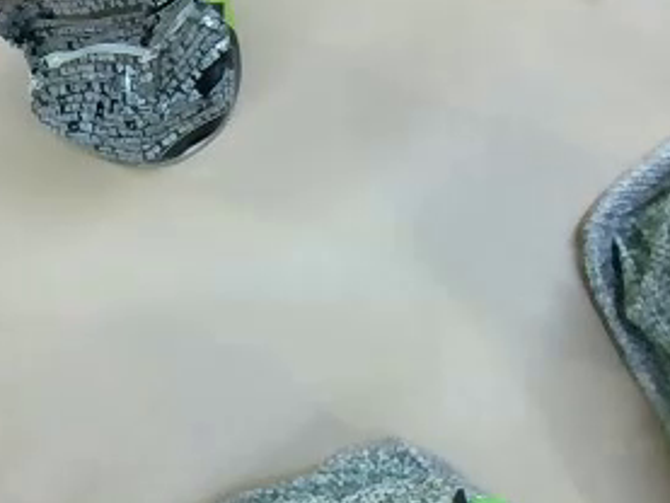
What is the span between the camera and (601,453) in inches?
9.54

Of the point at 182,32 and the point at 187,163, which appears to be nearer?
the point at 182,32

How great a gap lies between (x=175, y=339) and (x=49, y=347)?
0.037m

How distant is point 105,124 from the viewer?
0.728ft

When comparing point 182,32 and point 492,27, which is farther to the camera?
point 492,27

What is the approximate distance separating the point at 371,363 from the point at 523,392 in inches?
1.76

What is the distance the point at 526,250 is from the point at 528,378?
3.6 cm

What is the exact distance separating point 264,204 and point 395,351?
0.056 m

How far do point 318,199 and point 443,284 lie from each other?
0.043 meters

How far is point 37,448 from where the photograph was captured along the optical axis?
0.234 meters

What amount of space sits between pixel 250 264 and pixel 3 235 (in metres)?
0.074

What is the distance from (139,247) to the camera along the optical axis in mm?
245

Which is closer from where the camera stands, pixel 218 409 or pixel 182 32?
pixel 182 32

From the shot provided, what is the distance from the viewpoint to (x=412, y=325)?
0.803 feet

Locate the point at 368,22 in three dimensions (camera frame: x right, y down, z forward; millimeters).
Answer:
(12, -69, 259)

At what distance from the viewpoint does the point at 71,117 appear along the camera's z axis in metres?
0.219

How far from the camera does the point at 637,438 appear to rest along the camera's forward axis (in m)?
0.243

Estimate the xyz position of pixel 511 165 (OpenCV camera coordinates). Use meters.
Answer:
(0.052, -0.025, 0.254)

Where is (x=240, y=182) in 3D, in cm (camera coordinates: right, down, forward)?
(-2.7, -2.0, 24.9)

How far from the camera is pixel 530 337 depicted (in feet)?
0.807

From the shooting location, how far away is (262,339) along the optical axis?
0.242 meters
